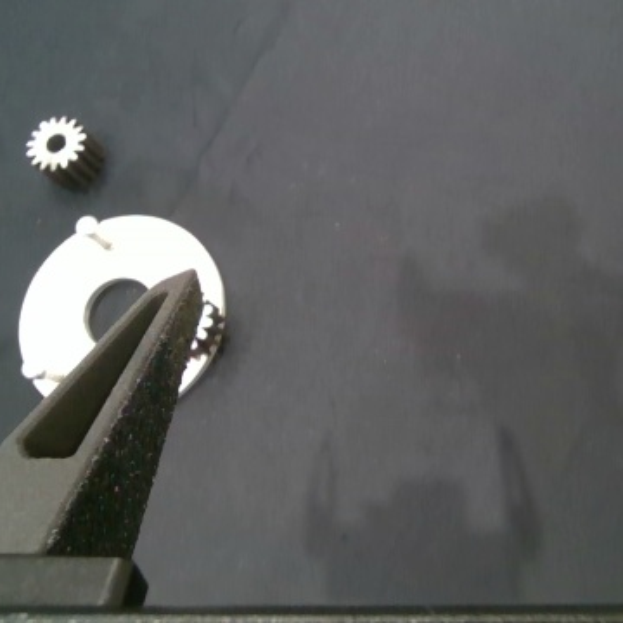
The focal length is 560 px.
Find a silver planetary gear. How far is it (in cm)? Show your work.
Location: (215, 321)
Edges: (203, 355), (216, 306)
Span in pixels = sqrt((216 - 203)^2 + (355 - 306)^2) = 51 px
True span ≈ 3.2 cm
Depth = focal length * true span / span in pixels = 560 * 3.2 / 51 = 35.1 cm
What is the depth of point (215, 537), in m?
0.336
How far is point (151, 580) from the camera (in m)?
0.332
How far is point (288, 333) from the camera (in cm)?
36.6
